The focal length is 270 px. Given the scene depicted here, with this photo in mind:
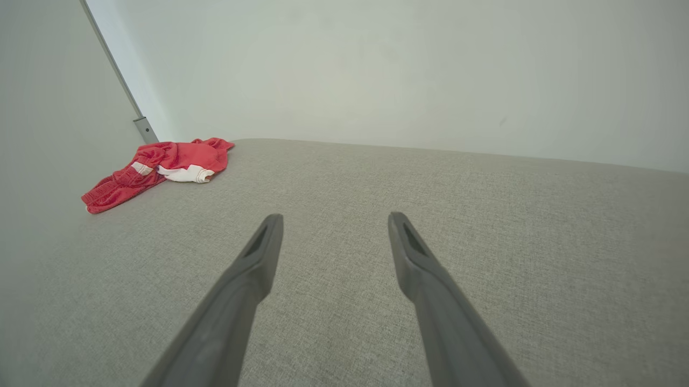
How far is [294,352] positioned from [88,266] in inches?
11.53

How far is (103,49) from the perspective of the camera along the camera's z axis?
813 millimetres

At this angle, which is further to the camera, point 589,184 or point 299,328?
point 589,184

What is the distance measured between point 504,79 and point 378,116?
0.788 ft

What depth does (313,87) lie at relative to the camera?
62.0cm

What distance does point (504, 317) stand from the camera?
0.160 metres

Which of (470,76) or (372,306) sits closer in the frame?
(372,306)

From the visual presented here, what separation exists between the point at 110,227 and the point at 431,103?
565 millimetres

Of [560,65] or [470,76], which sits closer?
[560,65]

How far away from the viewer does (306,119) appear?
0.676 meters

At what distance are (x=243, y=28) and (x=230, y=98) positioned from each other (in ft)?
0.659

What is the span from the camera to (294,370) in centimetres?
16.1

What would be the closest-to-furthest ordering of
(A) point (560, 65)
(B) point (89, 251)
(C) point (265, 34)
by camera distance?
(B) point (89, 251), (A) point (560, 65), (C) point (265, 34)

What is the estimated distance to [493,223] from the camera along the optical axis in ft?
0.734

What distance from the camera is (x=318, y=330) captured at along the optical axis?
0.583 ft

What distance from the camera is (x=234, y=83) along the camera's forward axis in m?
0.738

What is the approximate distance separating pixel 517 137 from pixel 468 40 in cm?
18.7

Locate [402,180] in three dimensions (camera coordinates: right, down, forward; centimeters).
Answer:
(6.8, -3.8, 30.8)

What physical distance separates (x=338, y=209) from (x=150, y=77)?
104.7cm

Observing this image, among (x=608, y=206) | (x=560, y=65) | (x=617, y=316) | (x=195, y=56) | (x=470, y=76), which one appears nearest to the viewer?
(x=617, y=316)

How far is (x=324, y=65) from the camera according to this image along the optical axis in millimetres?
577

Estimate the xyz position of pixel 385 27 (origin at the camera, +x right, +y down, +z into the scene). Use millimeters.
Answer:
(75, -341, 480)

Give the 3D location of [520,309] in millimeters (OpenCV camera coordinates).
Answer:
(110, 61, 162)
